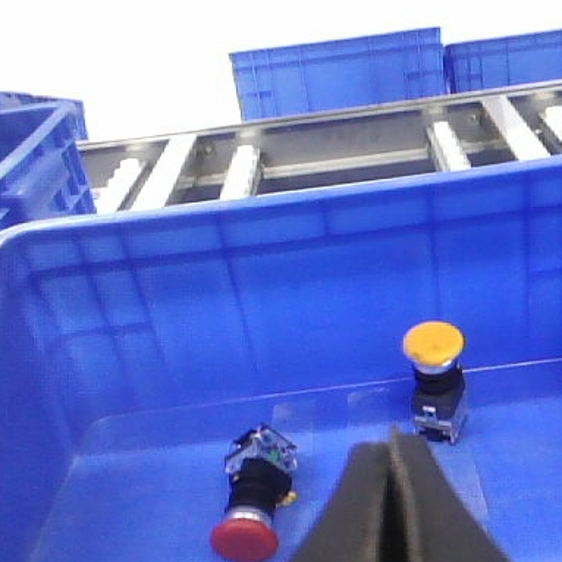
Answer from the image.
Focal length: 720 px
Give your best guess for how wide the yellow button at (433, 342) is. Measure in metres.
0.037
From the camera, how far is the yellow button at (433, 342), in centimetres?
45.8
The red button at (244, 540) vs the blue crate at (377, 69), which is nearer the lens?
red button
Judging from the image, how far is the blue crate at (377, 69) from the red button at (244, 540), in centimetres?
122.7
